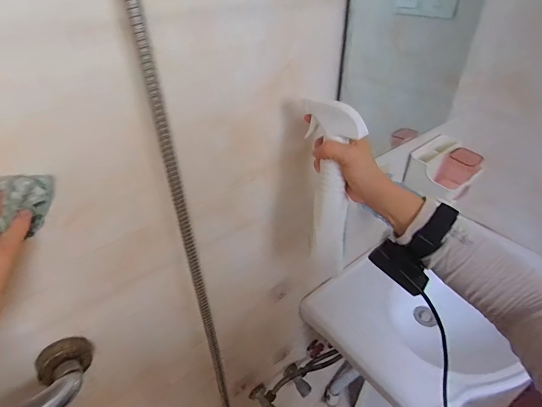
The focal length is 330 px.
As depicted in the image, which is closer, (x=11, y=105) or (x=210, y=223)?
(x=11, y=105)

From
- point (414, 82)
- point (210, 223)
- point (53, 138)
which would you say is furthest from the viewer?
point (414, 82)

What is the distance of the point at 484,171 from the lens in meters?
0.809

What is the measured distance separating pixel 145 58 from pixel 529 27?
0.730 metres

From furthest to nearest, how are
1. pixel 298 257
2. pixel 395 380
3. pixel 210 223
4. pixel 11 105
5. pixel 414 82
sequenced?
pixel 414 82 → pixel 395 380 → pixel 298 257 → pixel 210 223 → pixel 11 105

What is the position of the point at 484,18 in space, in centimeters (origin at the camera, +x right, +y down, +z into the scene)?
(47.2, -41.0, 71.2)

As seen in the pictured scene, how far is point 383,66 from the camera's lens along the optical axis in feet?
3.478

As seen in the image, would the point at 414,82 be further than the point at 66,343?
Yes

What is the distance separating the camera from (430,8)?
0.855 m

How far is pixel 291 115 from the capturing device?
460mm

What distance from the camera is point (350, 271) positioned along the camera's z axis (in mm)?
776

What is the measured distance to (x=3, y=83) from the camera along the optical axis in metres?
0.266

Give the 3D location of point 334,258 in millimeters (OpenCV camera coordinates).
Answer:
(88, 75, 455)

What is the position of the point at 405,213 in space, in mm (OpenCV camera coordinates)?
(156, 11, 380)

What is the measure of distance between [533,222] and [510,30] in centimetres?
49.1

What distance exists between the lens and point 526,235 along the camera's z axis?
92.5cm

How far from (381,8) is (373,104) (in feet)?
0.968

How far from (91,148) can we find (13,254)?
120 mm

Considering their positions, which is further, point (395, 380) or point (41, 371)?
point (395, 380)

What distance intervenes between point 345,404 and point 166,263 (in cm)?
119.6

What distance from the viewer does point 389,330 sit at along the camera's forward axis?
2.419 ft

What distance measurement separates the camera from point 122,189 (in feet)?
1.217

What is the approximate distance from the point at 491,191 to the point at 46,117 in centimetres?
97.4
